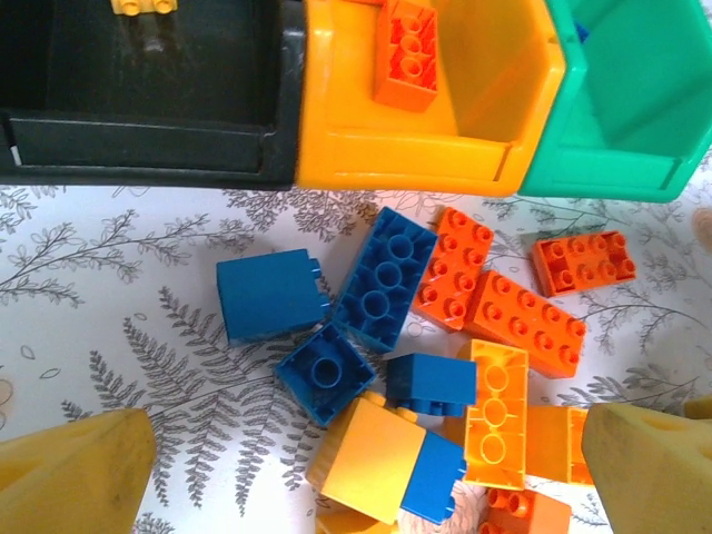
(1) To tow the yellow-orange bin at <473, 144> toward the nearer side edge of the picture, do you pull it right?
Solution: yes
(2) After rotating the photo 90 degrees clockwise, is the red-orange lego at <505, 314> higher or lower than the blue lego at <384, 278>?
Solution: lower
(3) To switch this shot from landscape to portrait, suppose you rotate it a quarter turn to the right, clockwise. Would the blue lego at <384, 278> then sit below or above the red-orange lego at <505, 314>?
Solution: above
